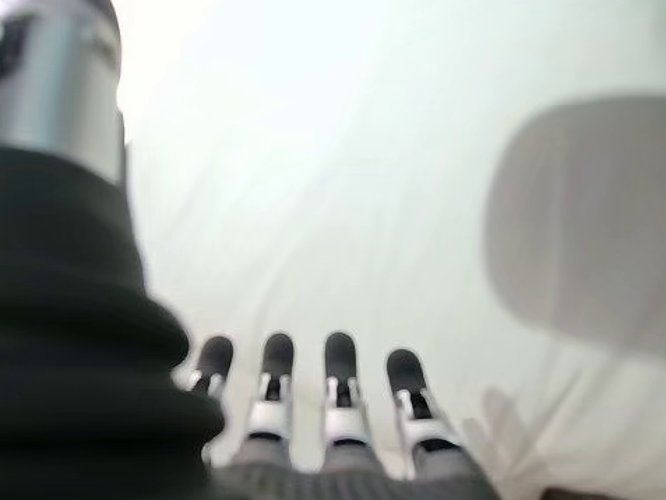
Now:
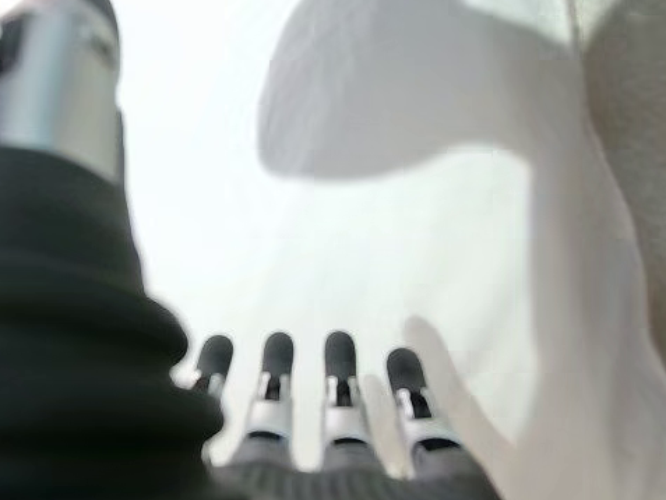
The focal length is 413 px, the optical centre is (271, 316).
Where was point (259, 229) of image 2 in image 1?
[455, 218]
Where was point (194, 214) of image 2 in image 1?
[388, 206]
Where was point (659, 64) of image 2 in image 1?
out of view
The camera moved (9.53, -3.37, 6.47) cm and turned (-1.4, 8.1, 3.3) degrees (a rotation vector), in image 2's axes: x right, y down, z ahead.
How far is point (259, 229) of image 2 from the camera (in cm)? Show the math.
In image 1: (455, 218)
Lens distortion: small
Corrected for the turn = (455, 218) rotated by (1.4, -8.1, -3.3) degrees = (384, 204)
Shift in x = 384 - 259 = 125 px
Pixels from centre = 384 - 271 = 113 px
Depth = (focal length × move right - pixels from centre × move ahead) / shift = (413 × 9.53 - 113 × 6.47) / 125 = (3935.89 - 731.11) / 125 = 3204.78 / 125 = 25.6 cm
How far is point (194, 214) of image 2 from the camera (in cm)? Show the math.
In image 1: (388, 206)
Lens distortion: small
Corrected for the turn = (388, 206) rotated by (1.4, -8.1, -3.3) degrees = (321, 194)
Shift in x = 321 - 194 = 127 px
Pixels from centre = 321 - 271 = 50 px
Depth = (focal length × move right - pixels from centre × move ahead) / shift = (413 × 9.53 - 50 × 6.47) / 127 = (3935.89 - 323.5) / 127 = 3612.39 / 127 = 28.4 cm
